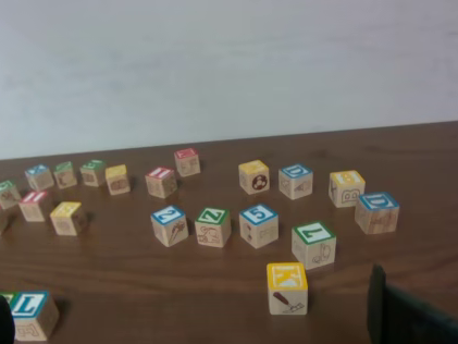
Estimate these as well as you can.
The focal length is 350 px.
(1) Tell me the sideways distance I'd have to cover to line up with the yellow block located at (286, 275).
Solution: Right 8.5 centimetres
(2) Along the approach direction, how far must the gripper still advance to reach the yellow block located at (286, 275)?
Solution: 16.5 centimetres
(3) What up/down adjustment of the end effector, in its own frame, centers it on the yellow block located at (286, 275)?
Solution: Down 11.0 centimetres
